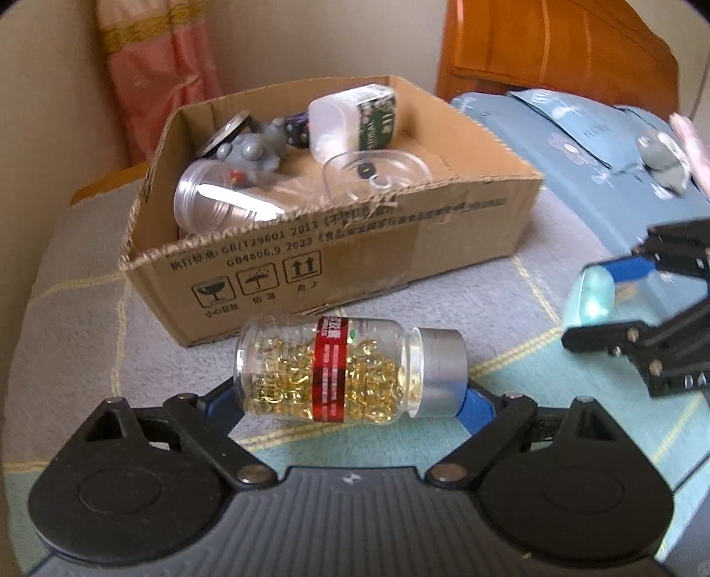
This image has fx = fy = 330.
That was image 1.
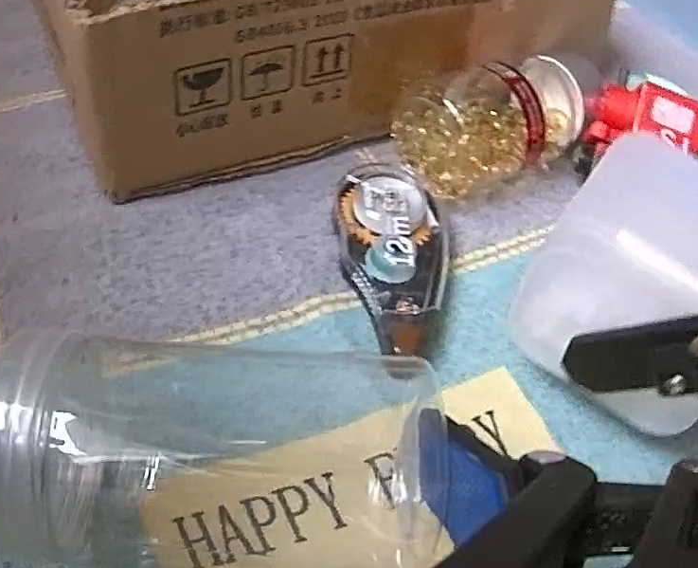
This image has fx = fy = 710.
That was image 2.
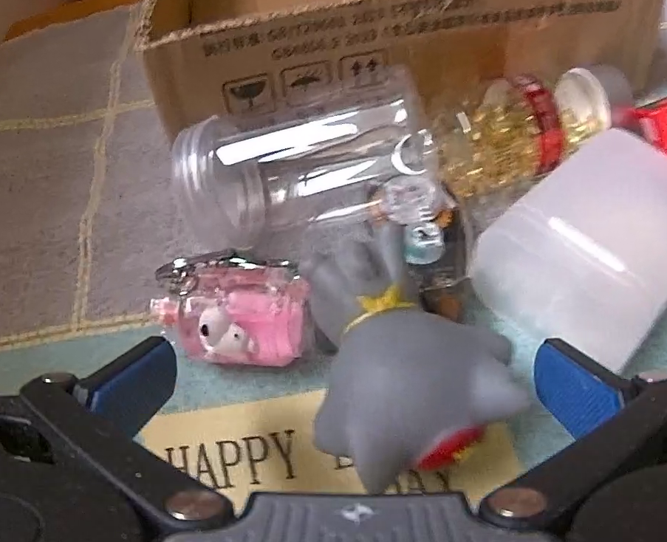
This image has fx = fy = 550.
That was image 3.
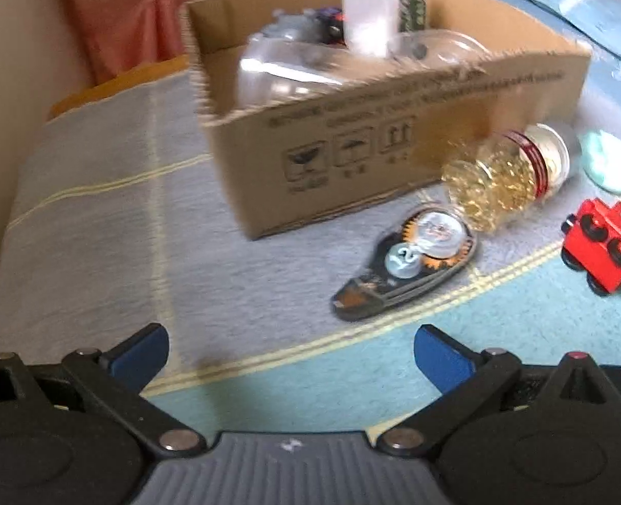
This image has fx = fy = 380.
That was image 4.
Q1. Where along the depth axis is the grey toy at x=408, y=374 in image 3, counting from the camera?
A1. 5.5 in

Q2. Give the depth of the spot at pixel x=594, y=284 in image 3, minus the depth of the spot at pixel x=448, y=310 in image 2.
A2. -3.2 in

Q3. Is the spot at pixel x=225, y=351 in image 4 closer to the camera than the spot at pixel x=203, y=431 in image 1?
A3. no

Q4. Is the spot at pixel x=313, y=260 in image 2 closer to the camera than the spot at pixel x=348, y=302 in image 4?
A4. no

